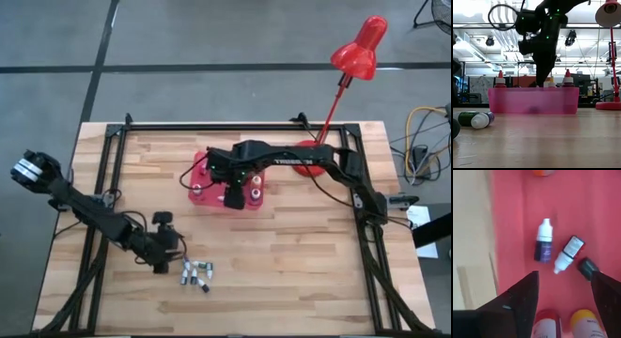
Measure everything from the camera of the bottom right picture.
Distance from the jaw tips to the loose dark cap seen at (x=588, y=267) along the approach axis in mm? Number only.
68
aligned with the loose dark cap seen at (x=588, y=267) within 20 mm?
No
